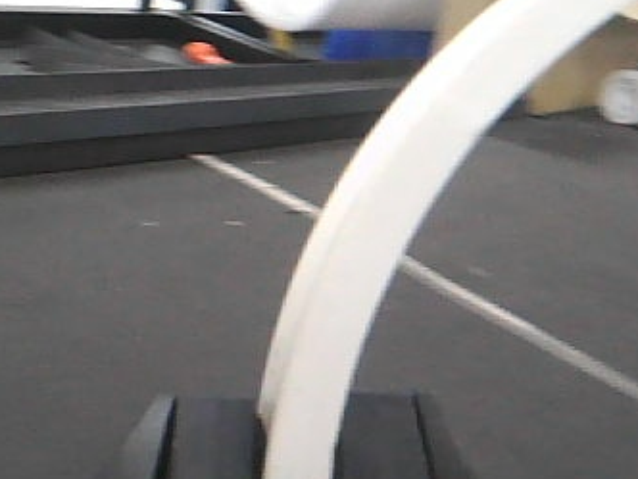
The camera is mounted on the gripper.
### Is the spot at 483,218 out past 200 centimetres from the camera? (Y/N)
N

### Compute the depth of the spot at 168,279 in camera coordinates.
89.9 centimetres

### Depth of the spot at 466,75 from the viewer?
11.1 centimetres

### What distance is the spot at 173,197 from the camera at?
110.1 centimetres

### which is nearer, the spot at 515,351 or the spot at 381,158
the spot at 381,158

